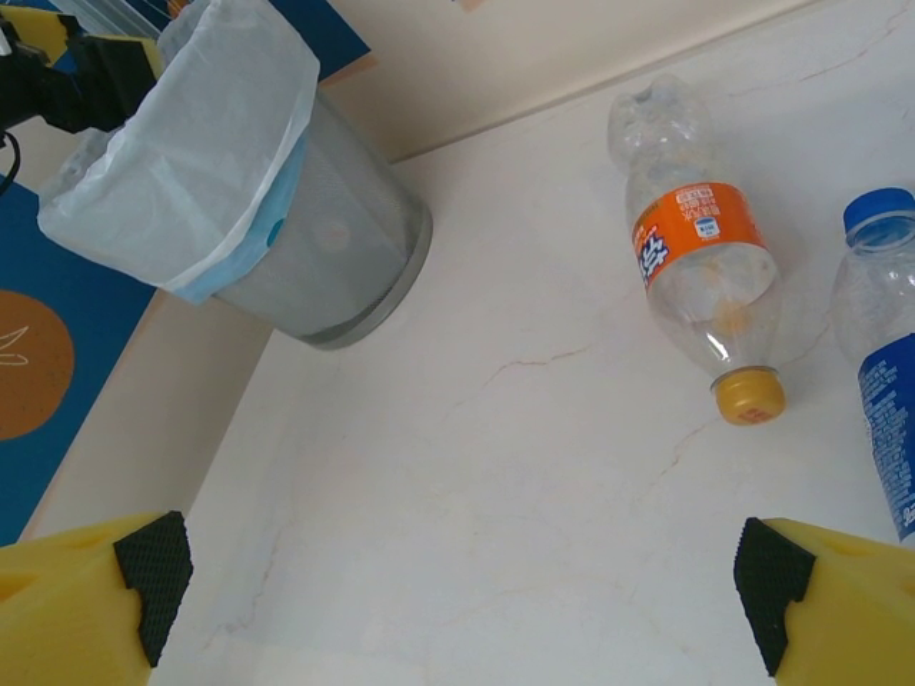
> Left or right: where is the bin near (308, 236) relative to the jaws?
left
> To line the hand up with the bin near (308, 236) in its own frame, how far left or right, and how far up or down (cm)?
left: 13.4 centimeters / down: 6.5 centimeters
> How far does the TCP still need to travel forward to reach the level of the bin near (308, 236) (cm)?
41.0 centimeters
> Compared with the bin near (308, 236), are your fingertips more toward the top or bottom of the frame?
bottom
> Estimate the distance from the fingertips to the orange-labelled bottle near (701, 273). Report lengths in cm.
25.2 centimeters
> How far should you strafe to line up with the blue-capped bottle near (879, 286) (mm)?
right: 191 millimeters
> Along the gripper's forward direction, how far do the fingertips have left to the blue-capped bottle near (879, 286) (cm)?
17.1 centimeters
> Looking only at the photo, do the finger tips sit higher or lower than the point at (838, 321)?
lower
